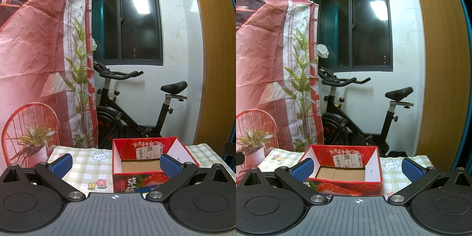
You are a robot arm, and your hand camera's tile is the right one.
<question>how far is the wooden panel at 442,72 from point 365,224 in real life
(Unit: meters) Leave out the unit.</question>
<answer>0.828</answer>
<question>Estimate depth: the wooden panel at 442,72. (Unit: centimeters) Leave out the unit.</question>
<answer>62.6</answer>
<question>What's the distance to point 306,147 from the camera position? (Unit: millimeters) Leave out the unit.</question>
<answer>1117</answer>
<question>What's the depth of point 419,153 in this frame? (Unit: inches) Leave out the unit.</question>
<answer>31.8</answer>
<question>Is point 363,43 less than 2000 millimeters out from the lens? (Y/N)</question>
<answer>Y</answer>
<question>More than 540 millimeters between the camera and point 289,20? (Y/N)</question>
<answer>Y</answer>
